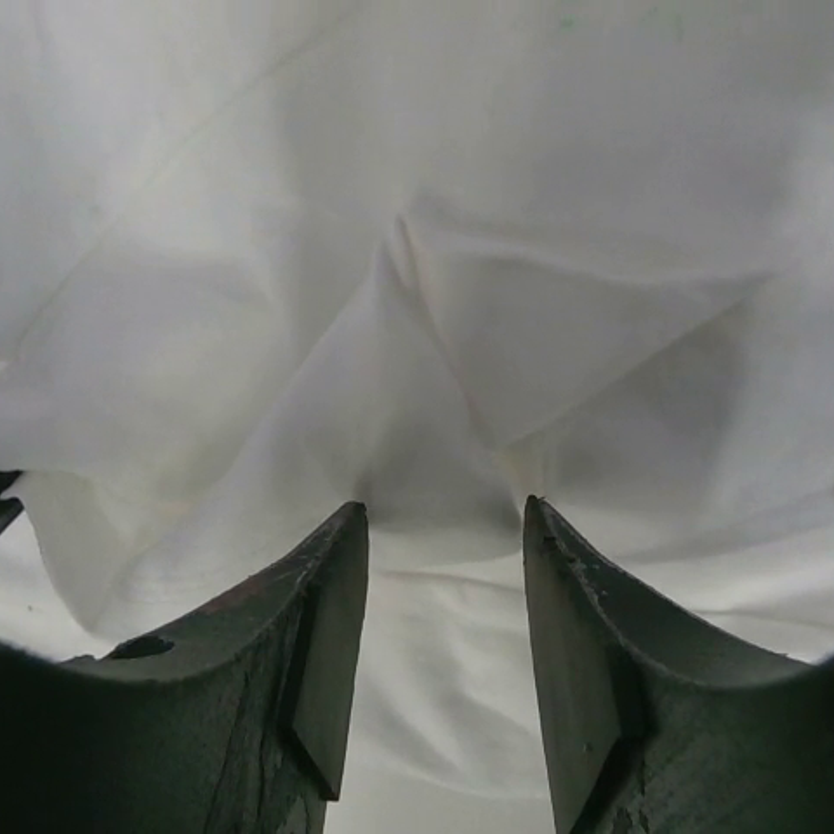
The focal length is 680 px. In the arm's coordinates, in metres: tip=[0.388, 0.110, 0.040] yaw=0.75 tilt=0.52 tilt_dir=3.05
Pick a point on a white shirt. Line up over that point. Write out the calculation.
White shirt: at (482, 332)
Where the gripper would land: (465, 487)
Gap right in the image ≈ 0.002 m
Gap up in the image ≈ 0.037 m
Image right, in the arm's axes = (cos(yaw), sin(yaw)) = (cos(0.75), sin(0.75)) = (0.732, 0.682)
Image up, in the arm's axes = (-sin(yaw), cos(yaw)) = (-0.682, 0.732)
Move = gap right × image right + gap up × image up = 0.002 × (0.732, 0.682) + 0.037 × (-0.682, 0.732) = (-0.024, 0.028) m
New position = tip + move = (0.388, 0.110) + (-0.024, 0.028) = (0.364, 0.138) m
Distance to move = √((-0.024)² + 0.028²) = 0.037 m
Lined up already (within 0.02 m)? 0.037 ≥ 0.02, so no
